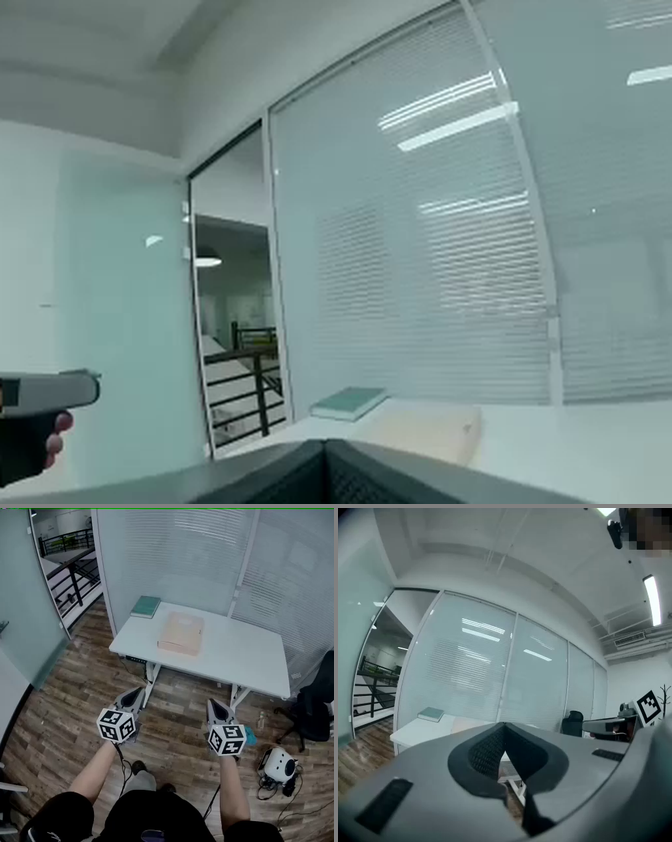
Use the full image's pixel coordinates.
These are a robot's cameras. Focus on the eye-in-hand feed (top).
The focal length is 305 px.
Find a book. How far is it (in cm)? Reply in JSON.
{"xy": [350, 405], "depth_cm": 94.7}
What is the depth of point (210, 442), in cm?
198.0
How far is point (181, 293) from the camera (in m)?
2.016
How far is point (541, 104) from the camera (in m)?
0.771
